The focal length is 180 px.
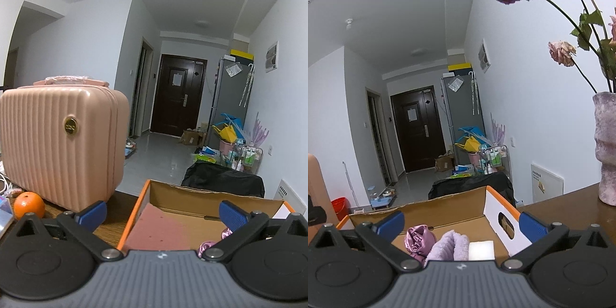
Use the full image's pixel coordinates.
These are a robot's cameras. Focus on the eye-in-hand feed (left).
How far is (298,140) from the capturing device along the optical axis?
95.7 cm

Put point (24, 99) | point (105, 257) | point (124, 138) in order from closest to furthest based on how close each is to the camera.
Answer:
point (105, 257), point (24, 99), point (124, 138)

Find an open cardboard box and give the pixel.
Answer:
(212,198)

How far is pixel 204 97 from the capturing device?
4187 mm

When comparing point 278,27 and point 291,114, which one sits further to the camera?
point 278,27

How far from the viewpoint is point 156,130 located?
4.730 m

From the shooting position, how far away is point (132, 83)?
3.021 metres

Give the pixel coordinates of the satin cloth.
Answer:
(208, 245)

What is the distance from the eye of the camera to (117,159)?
0.348 metres

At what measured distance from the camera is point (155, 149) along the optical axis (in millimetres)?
3301

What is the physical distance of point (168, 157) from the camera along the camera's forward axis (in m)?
3.014

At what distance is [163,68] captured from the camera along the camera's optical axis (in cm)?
420.6

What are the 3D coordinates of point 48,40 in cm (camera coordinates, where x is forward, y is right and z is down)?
(238.6, -201.5, -214.7)

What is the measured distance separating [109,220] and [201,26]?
4037mm

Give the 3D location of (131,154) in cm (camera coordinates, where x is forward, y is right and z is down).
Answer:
(288.1, -36.9, 0.1)

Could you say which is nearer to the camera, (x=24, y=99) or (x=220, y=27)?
(x=24, y=99)

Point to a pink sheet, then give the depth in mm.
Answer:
[159,229], 192 mm

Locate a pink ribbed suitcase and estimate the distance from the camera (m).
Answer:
(62,147), 0.262 m

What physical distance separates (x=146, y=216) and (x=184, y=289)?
17.3 centimetres

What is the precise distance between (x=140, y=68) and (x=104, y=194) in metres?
3.535

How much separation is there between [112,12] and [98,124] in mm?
2862
